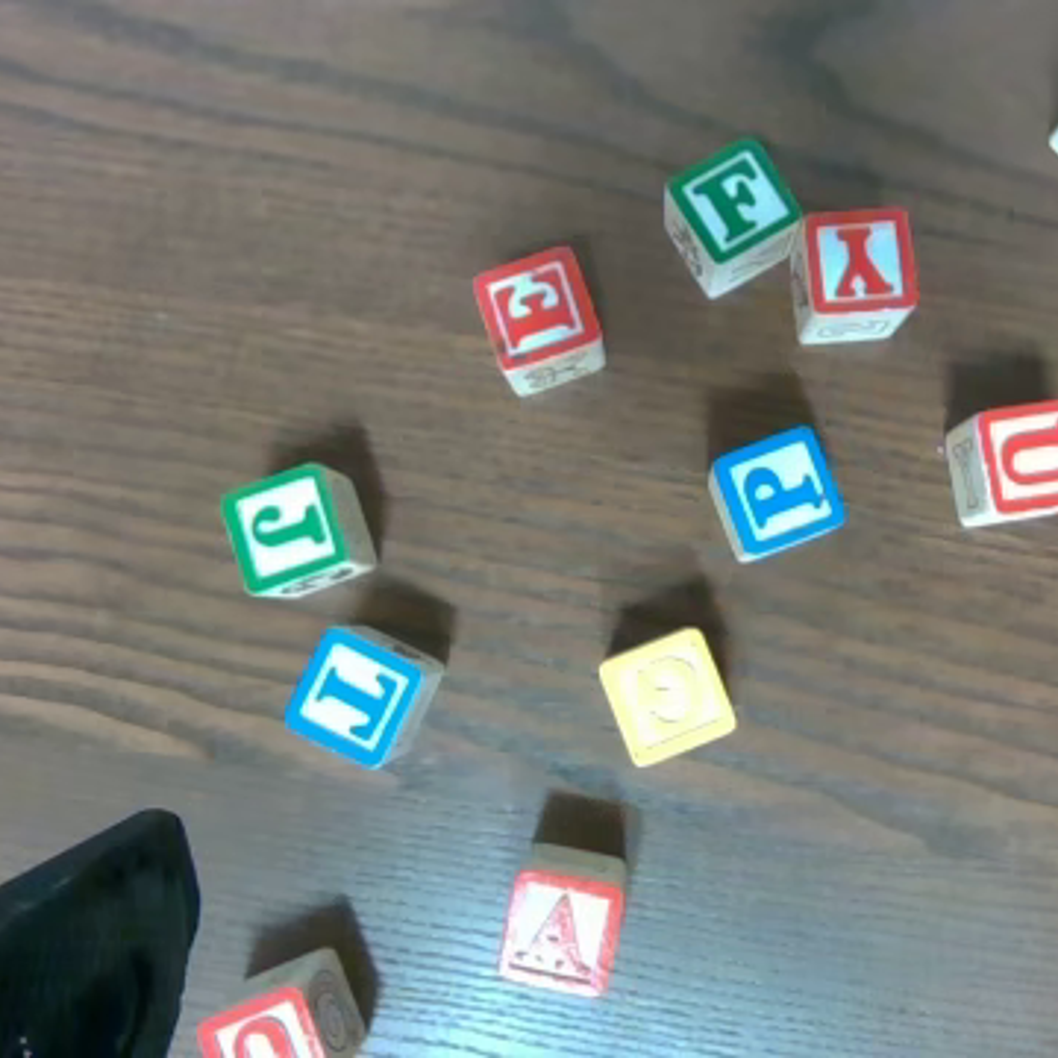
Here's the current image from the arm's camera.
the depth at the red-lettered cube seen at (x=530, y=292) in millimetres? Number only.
272

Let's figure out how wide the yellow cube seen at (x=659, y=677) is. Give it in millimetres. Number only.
30

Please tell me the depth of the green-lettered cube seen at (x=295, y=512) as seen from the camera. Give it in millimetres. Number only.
266

